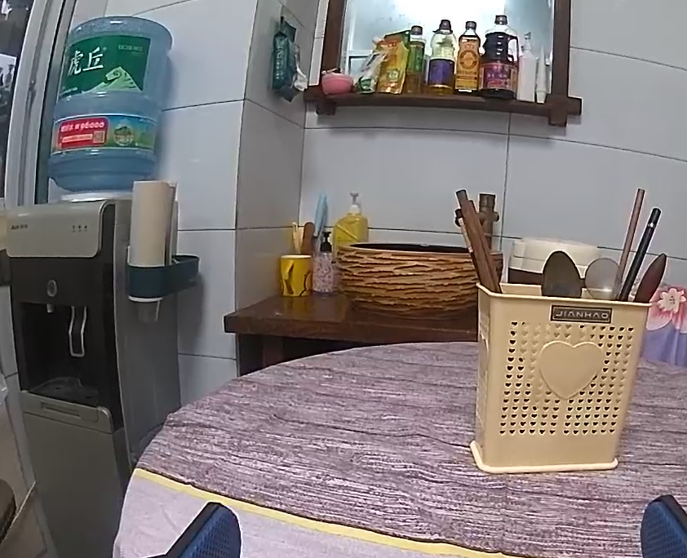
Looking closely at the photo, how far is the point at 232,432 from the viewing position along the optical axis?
1.524 feet

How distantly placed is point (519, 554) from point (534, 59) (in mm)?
1294

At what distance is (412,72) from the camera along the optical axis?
1298 mm

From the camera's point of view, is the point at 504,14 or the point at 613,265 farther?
the point at 504,14

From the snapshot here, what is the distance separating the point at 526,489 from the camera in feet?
1.16

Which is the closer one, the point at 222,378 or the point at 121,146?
the point at 121,146

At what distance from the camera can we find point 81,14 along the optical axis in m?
1.09

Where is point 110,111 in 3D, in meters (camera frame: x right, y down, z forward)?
(-0.498, -0.363, 0.935)

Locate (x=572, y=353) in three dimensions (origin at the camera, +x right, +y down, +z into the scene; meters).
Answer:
(0.181, 0.057, 0.364)

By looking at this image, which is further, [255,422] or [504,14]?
[504,14]

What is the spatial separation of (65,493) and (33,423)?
0.592ft

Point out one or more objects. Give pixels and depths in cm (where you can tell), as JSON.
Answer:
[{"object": "water dispenser", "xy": [72, 320]}, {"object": "cream perforated utensil holder", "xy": [557, 387], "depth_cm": 37.0}, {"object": "woven basket", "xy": [411, 275], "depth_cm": 99.4}]

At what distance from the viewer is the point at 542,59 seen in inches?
49.47

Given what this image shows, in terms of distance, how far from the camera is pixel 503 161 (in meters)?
1.33

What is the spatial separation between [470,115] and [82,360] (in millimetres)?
1160

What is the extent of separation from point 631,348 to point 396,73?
1131 millimetres

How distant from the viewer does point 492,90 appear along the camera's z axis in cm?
121.2

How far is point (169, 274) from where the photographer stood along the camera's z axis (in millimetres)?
975
